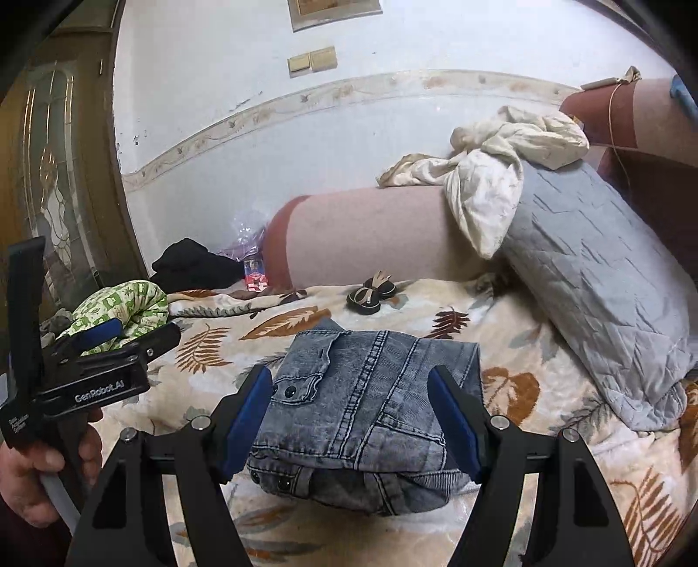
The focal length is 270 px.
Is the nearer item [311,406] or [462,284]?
[311,406]

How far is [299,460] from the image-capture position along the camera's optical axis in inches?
7.41

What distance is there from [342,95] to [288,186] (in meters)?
0.374

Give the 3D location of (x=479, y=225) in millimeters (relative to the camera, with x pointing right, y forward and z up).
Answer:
(231, 415, 129)

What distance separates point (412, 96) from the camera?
64.0 centimetres

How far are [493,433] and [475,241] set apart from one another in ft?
1.399

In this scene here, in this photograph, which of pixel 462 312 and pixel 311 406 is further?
pixel 462 312

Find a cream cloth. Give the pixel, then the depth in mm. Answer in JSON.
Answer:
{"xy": [493, 175], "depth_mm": 423}

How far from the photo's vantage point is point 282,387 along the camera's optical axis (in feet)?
0.897

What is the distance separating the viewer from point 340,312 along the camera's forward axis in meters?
0.517

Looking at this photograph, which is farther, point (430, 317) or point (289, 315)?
point (289, 315)

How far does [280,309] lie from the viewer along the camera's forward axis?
0.575 metres

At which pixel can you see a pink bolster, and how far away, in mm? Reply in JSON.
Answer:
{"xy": [370, 235], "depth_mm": 599}

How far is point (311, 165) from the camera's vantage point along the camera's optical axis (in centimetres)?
81.2

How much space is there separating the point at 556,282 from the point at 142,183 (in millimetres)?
1583

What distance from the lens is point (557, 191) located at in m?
0.366

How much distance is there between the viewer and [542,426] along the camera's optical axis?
0.713 ft

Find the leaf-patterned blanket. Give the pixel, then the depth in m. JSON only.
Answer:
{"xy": [545, 349], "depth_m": 0.307}

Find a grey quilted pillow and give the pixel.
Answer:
[601, 279]

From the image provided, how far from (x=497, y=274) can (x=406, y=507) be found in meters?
0.466

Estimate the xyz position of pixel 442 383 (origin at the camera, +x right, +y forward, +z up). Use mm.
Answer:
(37, 97, -33)
